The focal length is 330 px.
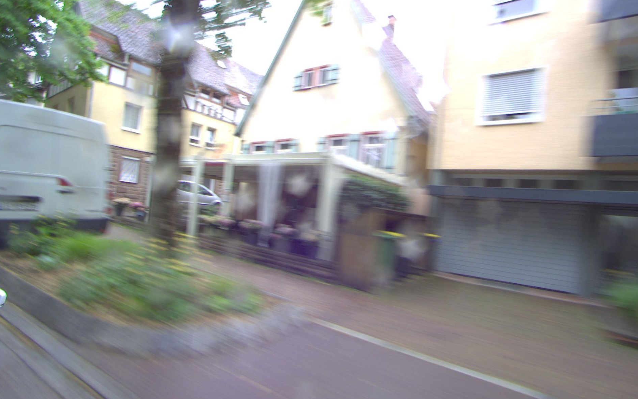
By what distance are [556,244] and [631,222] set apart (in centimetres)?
177

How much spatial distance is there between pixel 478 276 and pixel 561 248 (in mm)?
2092

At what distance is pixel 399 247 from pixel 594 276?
15.9ft

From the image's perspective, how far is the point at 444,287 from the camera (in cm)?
754

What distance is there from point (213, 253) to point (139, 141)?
12328 millimetres

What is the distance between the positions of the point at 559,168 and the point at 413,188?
4152 mm

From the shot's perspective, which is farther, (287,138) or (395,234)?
(287,138)

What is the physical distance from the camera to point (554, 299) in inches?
292

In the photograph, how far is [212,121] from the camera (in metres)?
20.8

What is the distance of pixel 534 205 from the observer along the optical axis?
8.75 m

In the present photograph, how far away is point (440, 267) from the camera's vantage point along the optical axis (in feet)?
32.6

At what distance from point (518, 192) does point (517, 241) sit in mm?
1706

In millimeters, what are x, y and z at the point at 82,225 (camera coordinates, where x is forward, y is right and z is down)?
(6105, -4310, 453)

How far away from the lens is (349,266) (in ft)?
20.8

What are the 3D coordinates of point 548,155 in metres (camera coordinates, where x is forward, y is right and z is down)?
(8.53, 5.86, -1.09)

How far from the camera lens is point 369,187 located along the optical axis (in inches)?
305

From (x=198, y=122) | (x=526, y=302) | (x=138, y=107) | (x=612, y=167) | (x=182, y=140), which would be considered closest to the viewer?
(x=182, y=140)

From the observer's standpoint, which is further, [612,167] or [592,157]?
[612,167]

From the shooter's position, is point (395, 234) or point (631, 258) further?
point (631, 258)

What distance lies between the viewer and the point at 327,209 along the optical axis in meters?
7.09

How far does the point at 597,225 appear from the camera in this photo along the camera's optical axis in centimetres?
783

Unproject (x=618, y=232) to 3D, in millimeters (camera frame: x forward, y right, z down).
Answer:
(8241, 7432, 794)

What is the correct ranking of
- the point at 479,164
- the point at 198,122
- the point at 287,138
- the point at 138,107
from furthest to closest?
1. the point at 198,122
2. the point at 138,107
3. the point at 287,138
4. the point at 479,164
